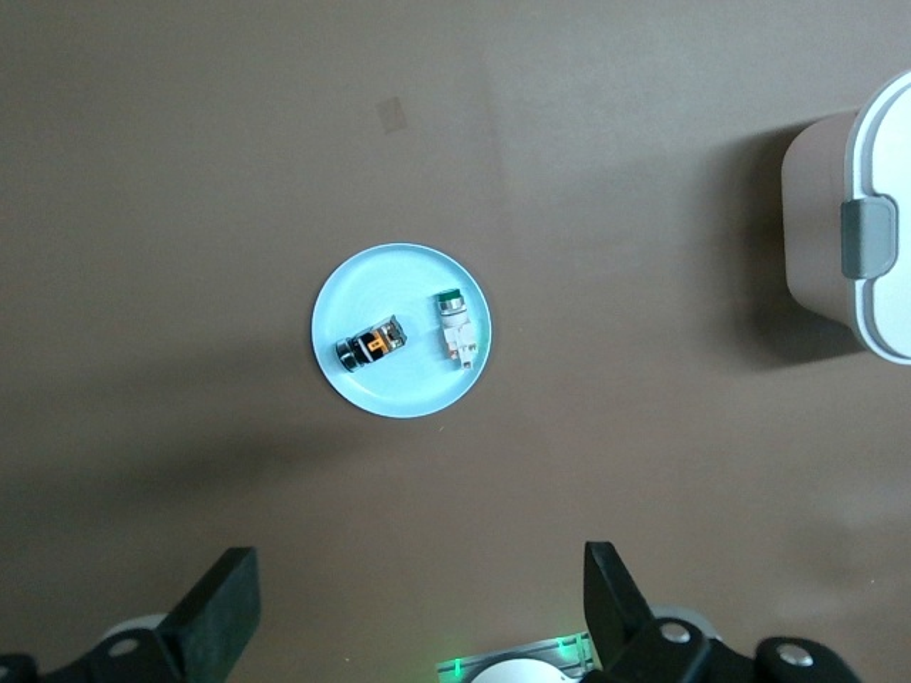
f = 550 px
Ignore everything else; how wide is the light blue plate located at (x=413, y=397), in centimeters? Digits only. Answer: 18.8
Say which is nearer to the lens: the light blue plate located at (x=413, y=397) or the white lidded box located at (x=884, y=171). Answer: white lidded box
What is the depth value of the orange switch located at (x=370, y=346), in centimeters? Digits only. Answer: 55.4
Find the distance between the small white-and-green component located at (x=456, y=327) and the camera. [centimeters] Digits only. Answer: 55.5
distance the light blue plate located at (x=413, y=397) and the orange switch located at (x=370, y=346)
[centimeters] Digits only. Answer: 8.2
